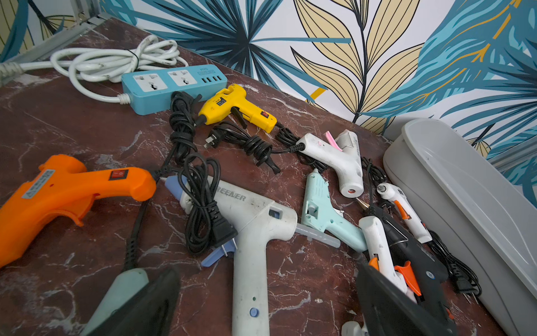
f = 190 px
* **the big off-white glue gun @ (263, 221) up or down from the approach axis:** Down
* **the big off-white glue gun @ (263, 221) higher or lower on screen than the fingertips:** Higher
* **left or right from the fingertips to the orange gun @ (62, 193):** Left
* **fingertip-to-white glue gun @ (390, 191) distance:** 13.7 inches
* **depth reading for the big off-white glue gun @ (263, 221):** 8.7 inches
